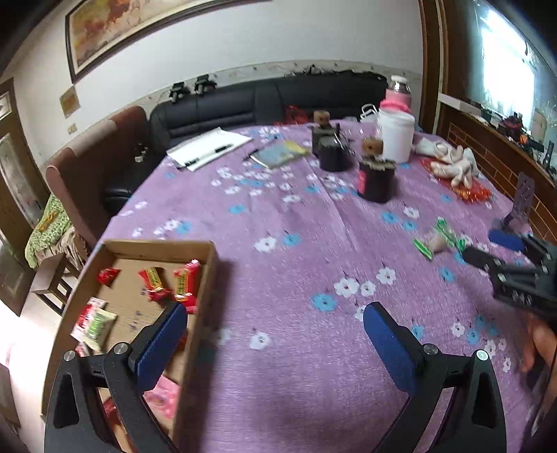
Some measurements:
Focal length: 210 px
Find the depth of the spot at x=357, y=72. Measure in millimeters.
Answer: 1096 mm.
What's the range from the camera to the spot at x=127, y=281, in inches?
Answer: 9.4 in.
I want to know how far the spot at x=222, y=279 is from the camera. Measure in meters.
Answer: 0.236 m.
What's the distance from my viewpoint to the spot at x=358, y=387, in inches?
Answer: 5.6 in.
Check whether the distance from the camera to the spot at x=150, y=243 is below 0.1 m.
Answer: No.
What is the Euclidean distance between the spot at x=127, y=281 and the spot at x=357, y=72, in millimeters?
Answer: 1708 mm.
